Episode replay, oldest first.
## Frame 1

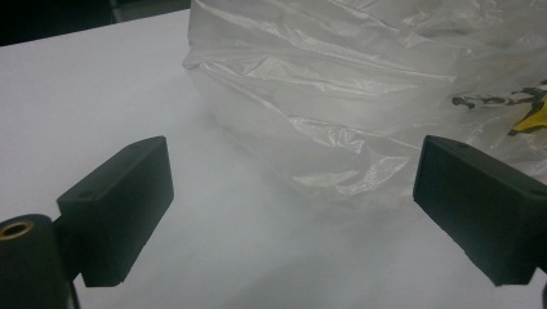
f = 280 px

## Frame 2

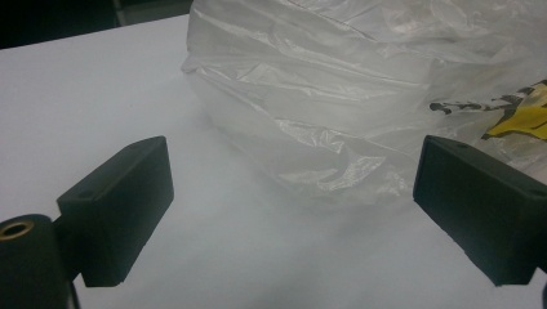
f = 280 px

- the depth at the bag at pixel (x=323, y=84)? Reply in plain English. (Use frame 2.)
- 16 centimetres or so.
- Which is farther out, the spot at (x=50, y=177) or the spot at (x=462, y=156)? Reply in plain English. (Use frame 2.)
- The spot at (x=50, y=177) is the farther one.
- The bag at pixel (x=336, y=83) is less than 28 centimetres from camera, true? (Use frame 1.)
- Yes
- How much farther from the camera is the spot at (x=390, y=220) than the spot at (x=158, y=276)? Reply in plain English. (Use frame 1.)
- 2 centimetres more distance.
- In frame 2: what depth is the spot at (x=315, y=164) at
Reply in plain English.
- 14 centimetres or so.
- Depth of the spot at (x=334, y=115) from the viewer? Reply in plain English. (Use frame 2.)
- It's roughly 17 centimetres from the lens.
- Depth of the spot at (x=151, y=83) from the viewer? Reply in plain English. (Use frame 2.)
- The depth is 28 centimetres.
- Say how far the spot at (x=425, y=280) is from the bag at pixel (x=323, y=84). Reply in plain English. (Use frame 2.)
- I get 12 centimetres.
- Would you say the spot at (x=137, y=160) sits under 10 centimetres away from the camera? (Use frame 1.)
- Yes
